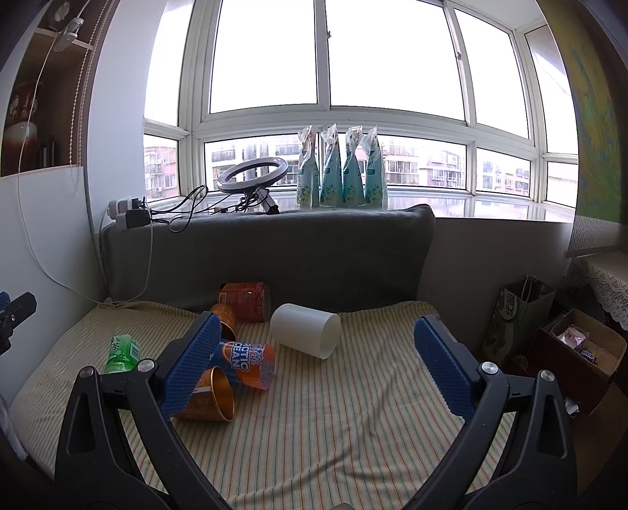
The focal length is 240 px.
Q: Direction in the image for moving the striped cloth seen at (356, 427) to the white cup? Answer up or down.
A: up
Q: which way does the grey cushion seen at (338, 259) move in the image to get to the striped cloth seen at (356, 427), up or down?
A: down
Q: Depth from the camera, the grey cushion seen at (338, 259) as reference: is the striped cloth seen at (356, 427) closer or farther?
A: closer
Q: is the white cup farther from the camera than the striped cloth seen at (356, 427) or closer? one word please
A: farther
